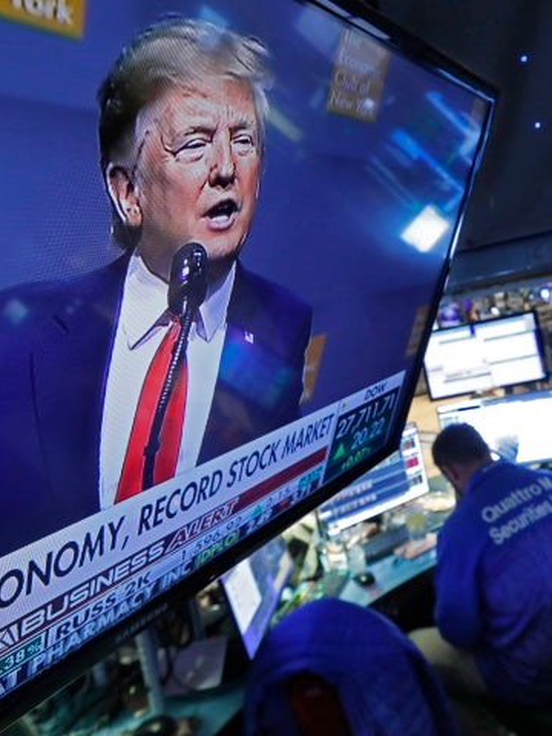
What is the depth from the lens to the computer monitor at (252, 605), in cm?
204.1
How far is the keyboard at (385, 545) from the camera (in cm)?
275.2
